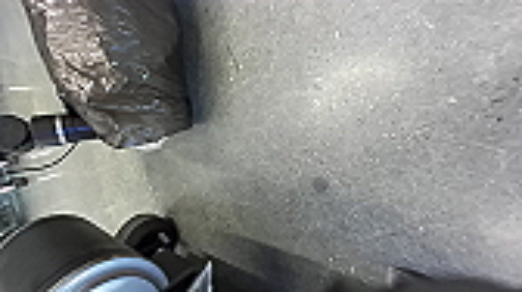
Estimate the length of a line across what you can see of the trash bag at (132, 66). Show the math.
Physical size ≈ 18.8 cm
Endpoints: (52, 77), (178, 60)
Size in the image = sqrt((178 - 52)^2 + (77 - 60)^2) = 127 px
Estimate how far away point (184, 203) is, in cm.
62.0
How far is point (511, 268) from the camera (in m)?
0.264
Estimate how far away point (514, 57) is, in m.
0.229
